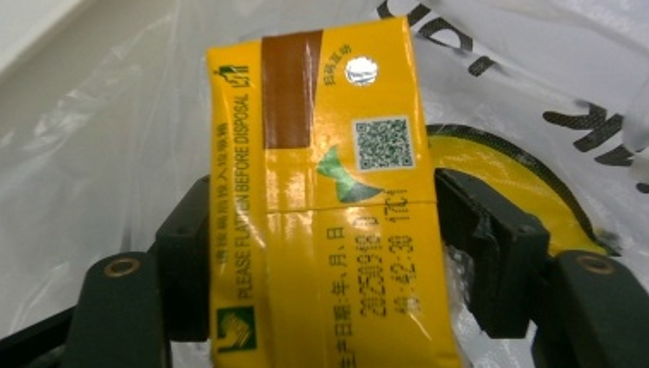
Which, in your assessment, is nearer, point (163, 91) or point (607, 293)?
point (607, 293)

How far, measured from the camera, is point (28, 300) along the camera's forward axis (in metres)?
0.114

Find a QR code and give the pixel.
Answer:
[384,144]

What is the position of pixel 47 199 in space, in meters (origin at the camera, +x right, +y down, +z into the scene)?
(-0.087, 0.005, 0.113)

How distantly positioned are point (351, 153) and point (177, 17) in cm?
10.2

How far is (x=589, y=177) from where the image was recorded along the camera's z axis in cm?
15.5

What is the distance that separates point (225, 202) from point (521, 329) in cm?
6.4

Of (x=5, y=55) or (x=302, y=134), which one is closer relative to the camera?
(x=302, y=134)

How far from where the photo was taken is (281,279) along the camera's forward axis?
2.38 inches

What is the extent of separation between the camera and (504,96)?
6.41 inches

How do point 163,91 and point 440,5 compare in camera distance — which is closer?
point 163,91

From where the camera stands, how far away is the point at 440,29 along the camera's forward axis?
0.169 m

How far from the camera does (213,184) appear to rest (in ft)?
0.219

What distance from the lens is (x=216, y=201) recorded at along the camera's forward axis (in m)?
0.064

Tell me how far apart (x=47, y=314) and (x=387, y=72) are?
0.131 meters

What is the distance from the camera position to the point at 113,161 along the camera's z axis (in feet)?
0.414

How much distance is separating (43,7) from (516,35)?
0.832 ft

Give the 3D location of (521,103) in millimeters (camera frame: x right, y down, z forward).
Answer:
(84, -34, 160)

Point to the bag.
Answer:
(584, 125)

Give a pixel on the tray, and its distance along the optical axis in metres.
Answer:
[4,31], 0.211 metres
